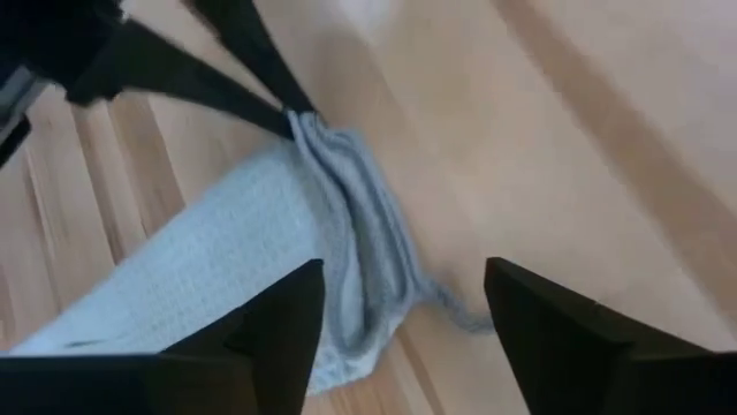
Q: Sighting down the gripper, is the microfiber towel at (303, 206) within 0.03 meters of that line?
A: no
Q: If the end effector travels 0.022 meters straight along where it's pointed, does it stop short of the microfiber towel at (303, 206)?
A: yes
